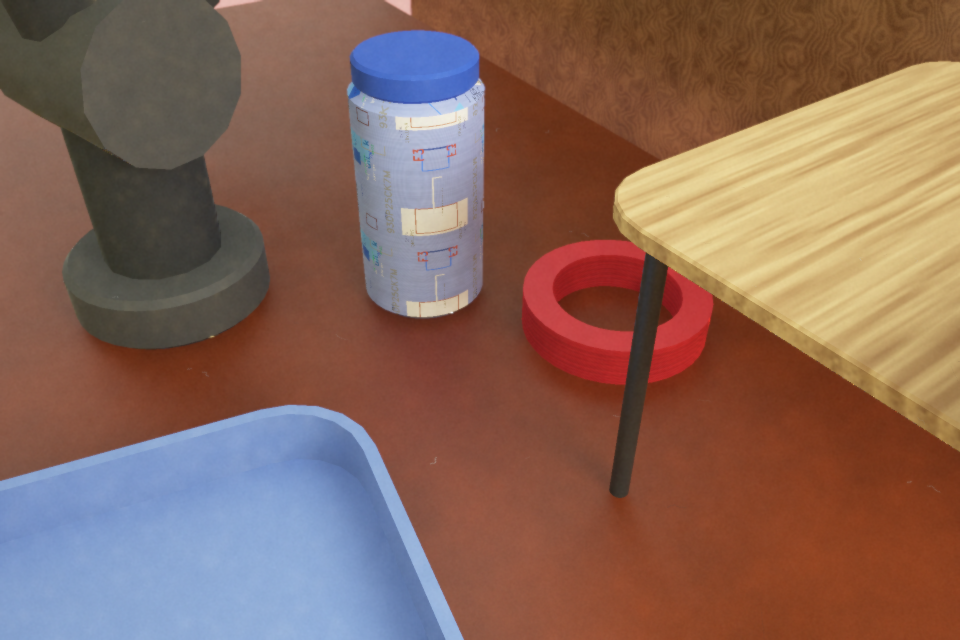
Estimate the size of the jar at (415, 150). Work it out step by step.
True size ~ 16.1 cm
Endpoints: (415, 31), (415, 317)
Apparent size = 317 - 31 = 286 px
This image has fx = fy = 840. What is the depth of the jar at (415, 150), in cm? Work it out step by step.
Depth = focal length * true size / apparent size = 840 * 16.1 / 286 = 47.3 cm
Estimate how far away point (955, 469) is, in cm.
41.5
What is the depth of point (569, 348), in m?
0.459
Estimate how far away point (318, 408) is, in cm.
39.7
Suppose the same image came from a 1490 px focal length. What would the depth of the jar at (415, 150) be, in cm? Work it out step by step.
Depth = focal length * true size / apparent size = 1490 * 16.1 / 286 = 83.9 cm
